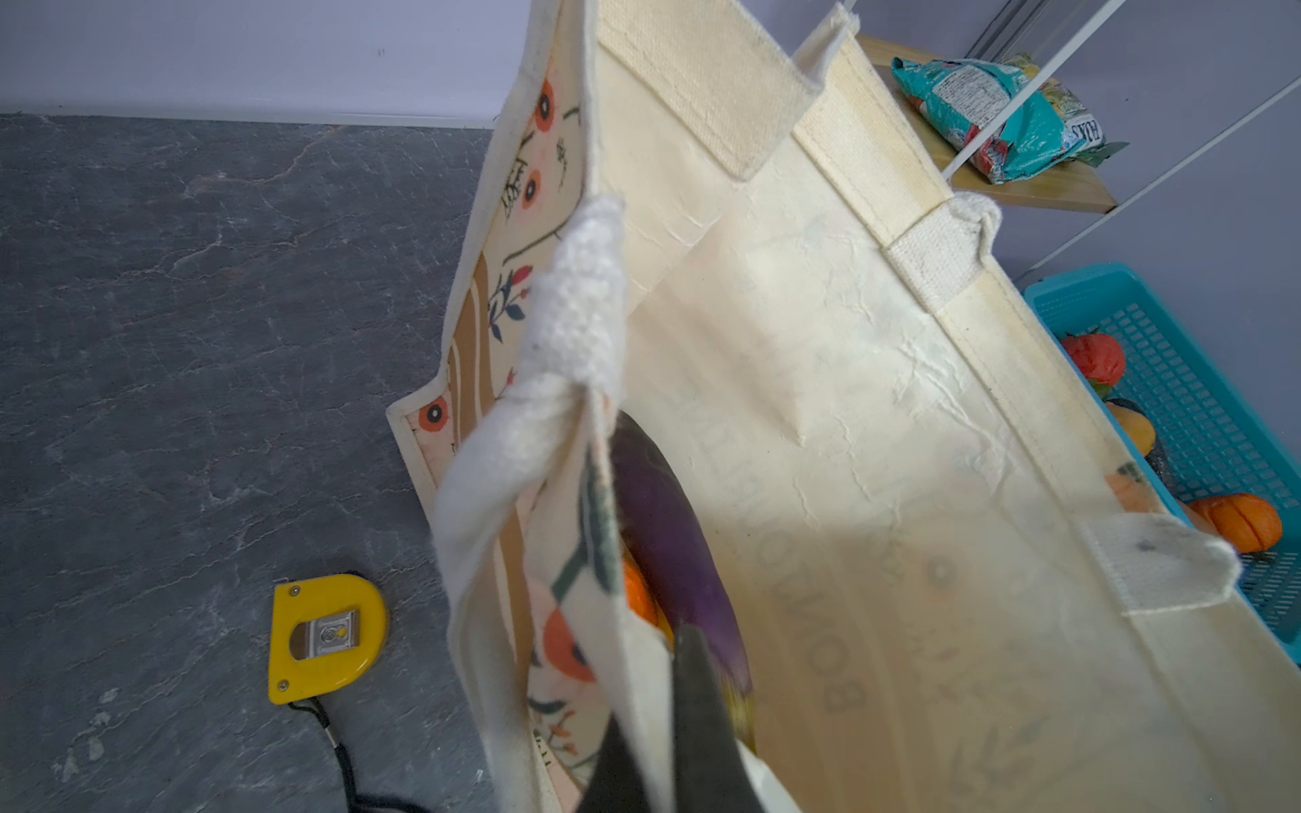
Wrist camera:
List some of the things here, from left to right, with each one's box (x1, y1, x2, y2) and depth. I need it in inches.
1. yellow tape measure: [268, 574, 388, 705], 10.0 in
2. wooden shelf: [857, 36, 1117, 213], 18.3 in
3. teal snack bag: [892, 58, 1089, 184], 15.4 in

